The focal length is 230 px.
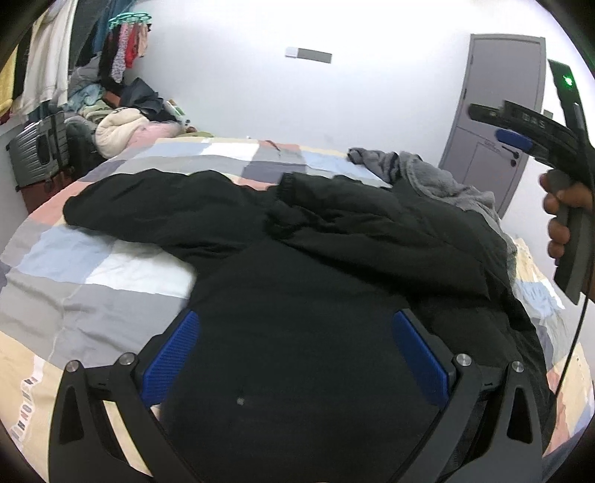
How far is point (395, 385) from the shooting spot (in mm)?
170

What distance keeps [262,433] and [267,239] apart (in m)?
0.244

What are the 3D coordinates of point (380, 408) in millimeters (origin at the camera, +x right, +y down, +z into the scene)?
(73, 141, 150)

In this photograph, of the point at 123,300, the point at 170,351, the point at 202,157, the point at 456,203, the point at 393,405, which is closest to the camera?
the point at 170,351

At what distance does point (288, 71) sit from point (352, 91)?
0.516 m

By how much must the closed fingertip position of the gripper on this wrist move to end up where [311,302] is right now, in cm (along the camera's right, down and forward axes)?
(1.9, 3.0, 12.0)

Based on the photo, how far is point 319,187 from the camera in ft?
1.029

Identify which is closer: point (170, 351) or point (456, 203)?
point (170, 351)

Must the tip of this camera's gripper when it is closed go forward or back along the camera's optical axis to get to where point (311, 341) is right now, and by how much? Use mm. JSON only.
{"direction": "forward", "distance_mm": 78}

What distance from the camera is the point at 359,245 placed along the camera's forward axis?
277 millimetres

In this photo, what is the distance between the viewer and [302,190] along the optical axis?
321 mm

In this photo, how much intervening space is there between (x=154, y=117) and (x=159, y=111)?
65 mm

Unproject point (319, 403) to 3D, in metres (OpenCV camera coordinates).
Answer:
(0.020, 0.131, 0.155)

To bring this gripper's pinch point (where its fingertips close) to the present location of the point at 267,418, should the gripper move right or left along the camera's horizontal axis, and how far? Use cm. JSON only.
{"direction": "left", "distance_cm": 2.1}

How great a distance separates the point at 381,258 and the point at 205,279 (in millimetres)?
217

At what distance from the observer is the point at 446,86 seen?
4.273 feet

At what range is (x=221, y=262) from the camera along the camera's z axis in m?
0.284

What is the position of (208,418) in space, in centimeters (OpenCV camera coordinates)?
(-6.9, 13.7, 13.3)

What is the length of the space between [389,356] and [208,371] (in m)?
0.174

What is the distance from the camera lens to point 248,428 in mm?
132

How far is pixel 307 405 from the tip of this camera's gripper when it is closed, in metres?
0.099

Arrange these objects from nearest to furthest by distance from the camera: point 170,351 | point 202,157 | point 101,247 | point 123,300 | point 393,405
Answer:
1. point 170,351
2. point 393,405
3. point 123,300
4. point 101,247
5. point 202,157

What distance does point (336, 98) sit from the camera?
1478 mm

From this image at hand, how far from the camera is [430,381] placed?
0.209 feet

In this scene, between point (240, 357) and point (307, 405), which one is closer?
point (307, 405)

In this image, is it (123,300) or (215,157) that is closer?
(123,300)

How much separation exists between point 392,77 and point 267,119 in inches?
42.37
